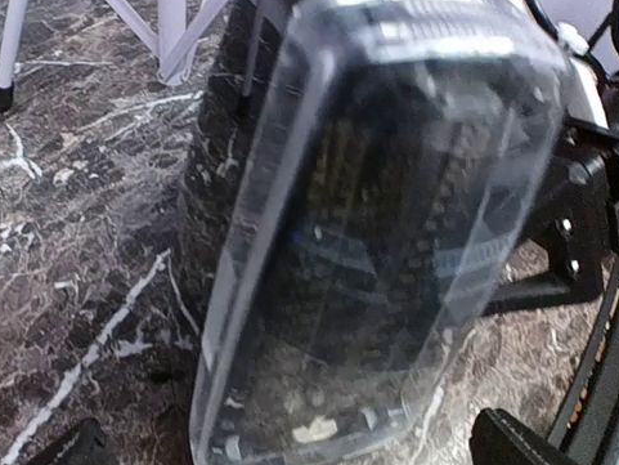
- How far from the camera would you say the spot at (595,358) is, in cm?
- 25.1 cm
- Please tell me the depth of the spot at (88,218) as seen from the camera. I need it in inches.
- 9.7 in
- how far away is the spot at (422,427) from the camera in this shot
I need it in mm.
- 211 mm
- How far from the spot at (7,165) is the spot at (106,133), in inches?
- 3.0 in
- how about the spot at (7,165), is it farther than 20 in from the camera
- no
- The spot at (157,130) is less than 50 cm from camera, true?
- yes
